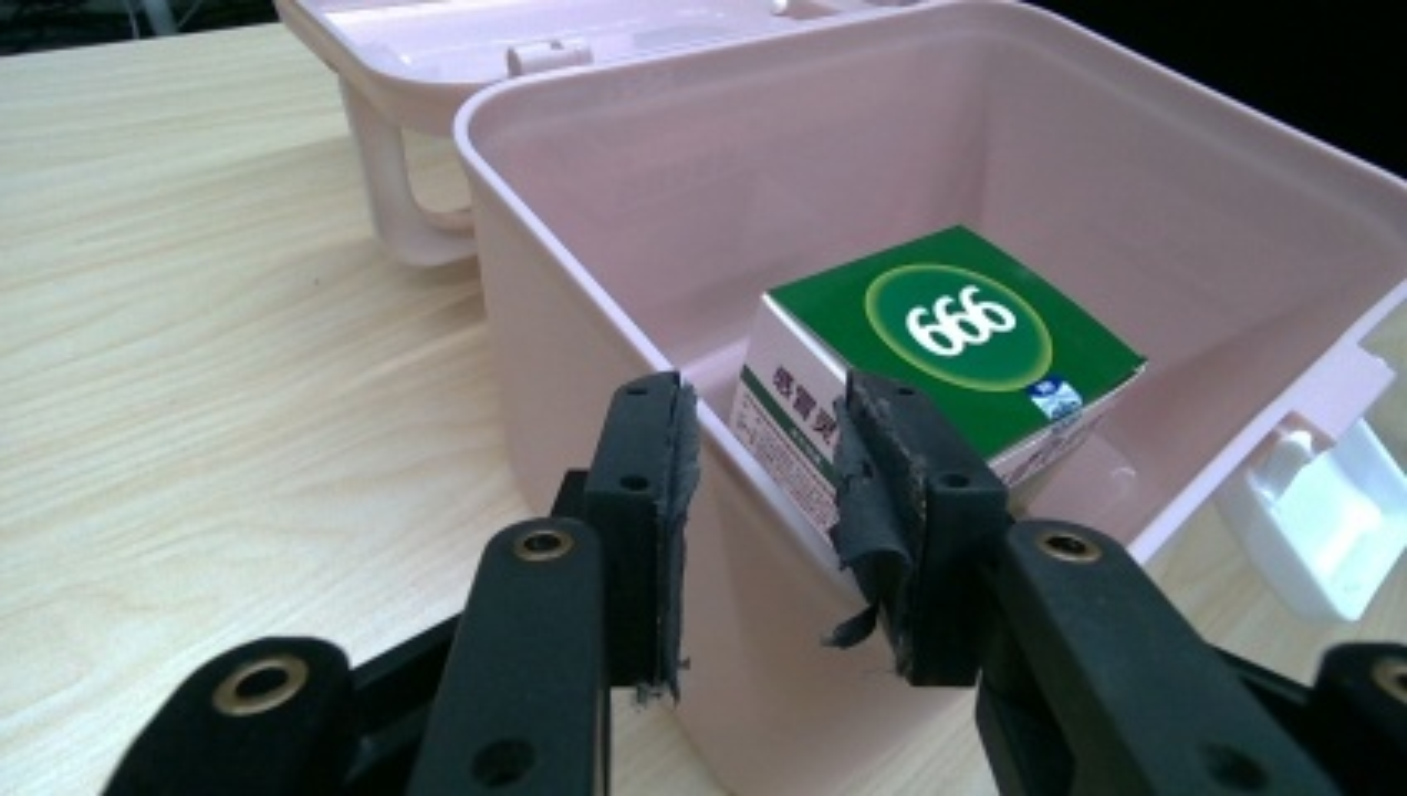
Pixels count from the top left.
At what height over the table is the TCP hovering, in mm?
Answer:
126
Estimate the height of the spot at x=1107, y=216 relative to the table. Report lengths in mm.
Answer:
79
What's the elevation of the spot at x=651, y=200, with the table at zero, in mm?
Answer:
84
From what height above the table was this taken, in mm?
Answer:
209
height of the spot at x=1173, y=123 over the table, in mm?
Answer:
115
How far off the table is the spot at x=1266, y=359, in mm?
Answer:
71
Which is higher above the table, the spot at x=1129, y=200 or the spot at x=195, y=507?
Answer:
spot at x=1129, y=200
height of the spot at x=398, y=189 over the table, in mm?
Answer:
53
